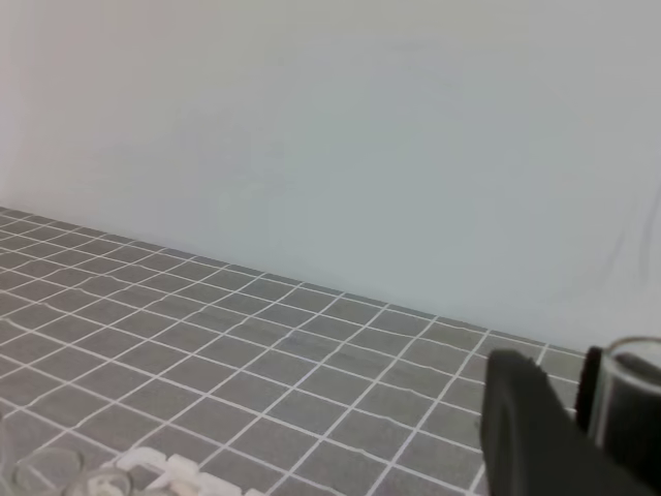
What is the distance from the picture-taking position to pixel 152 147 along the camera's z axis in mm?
704

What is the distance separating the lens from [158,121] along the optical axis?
27.04 inches

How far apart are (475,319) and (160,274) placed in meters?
0.325

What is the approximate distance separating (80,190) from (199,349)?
384 millimetres

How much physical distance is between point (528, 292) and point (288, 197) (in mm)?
245

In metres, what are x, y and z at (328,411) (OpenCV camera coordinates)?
(0.007, 0.100, 0.430)

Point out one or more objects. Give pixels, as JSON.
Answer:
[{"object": "clear test tube", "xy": [632, 397]}]

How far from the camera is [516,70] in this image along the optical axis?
47.8cm

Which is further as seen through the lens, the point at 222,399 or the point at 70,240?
the point at 70,240

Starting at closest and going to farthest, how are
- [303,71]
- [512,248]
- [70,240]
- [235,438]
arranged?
[235,438]
[512,248]
[303,71]
[70,240]

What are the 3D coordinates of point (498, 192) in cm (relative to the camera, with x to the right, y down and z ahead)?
(14.7, -5.9, 51.6)

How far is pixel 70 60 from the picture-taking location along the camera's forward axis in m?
0.727

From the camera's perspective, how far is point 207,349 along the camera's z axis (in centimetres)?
51.1

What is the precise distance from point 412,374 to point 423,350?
0.042m

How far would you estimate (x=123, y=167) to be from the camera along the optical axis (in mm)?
739

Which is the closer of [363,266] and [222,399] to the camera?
[222,399]

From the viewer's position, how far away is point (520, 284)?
53.2 centimetres

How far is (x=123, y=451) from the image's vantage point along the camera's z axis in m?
0.387
